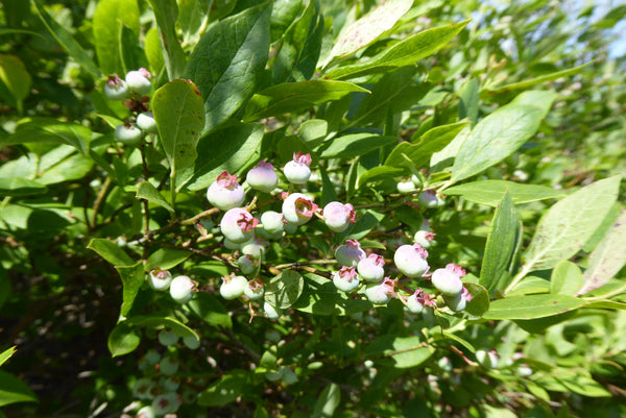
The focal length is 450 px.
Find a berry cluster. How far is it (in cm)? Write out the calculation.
Location: (348, 255)
Edges: (208, 199), (467, 293)
Size in the image = √((467 - 208)² + (293 - 199)²) = 276 px
Real size ≈ 7.7 cm
Distance = focal length · real size / size in the image = 450 · 7.7 / 276 = 12.6 cm
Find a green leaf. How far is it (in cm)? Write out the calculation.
Location: (402, 52)
Edges: (328, 77), (468, 21)
Size in the image = √((468 - 328)² + (77 - 21)²) = 151 px
Real size ≈ 4.4 cm
Distance = focal length · real size / size in the image = 450 · 4.4 / 151 = 13.1 cm
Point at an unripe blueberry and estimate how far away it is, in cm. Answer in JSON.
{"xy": [225, 192], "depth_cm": 11.9}
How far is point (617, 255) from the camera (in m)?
0.149
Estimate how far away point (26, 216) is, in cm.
18.3
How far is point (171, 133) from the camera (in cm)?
11.7
